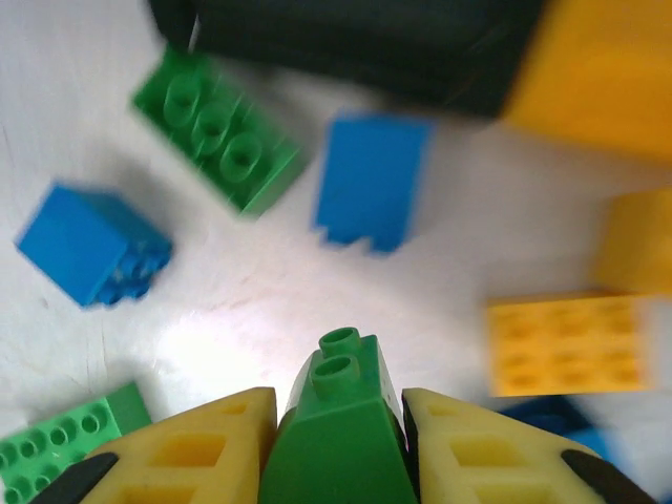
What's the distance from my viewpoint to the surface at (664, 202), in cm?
11.6

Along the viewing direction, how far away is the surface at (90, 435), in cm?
17.0

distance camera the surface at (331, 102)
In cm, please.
16.7

